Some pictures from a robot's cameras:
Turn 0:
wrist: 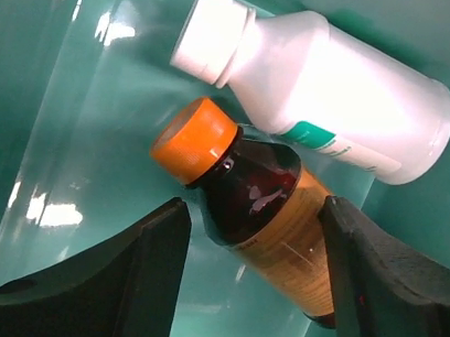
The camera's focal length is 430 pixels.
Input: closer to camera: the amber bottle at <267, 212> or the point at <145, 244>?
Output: the point at <145, 244>
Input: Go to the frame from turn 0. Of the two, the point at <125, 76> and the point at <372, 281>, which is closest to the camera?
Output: the point at <372, 281>
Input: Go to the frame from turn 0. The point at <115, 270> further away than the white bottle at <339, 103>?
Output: nope
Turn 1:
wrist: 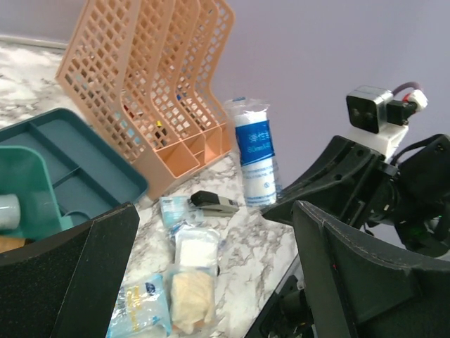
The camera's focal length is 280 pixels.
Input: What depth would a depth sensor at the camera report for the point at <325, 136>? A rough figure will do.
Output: 30 inches
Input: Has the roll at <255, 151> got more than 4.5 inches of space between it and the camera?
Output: yep
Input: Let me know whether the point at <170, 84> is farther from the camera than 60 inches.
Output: nope
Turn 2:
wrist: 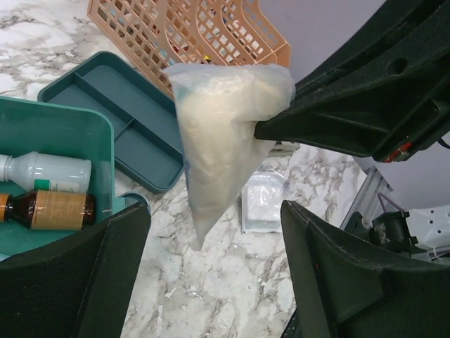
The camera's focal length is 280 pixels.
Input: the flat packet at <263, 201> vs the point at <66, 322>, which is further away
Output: the flat packet at <263, 201>
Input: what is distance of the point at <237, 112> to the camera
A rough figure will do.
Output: 5 inches
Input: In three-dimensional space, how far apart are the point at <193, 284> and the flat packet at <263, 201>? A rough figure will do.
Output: 7 inches
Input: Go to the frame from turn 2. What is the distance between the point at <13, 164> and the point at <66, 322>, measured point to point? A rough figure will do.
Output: 12 inches
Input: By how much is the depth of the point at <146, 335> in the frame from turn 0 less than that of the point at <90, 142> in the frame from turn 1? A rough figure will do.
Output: 16 inches
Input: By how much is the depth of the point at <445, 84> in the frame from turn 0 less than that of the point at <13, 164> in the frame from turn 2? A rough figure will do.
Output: 6 inches
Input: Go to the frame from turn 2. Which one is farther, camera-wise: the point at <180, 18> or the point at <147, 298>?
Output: the point at <180, 18>
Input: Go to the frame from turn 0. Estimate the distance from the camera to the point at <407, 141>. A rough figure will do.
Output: 6 inches
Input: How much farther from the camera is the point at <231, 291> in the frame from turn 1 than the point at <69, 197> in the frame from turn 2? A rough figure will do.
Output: 10 inches
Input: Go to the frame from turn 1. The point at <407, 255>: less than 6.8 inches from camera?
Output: yep
